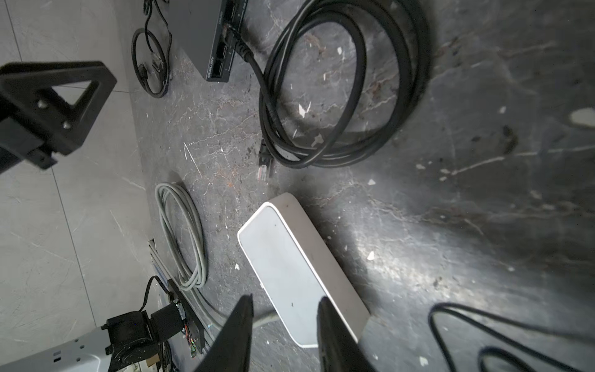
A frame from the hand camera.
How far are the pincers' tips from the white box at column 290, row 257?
Straight-line range from the fingertips to the white box at column 290, row 257: 5.8 centimetres.
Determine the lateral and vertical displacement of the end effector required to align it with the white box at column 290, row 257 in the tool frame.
To center the white box at column 290, row 257 on the tool axis, the gripper moves 0.5 centimetres right and 2.5 centimetres down.
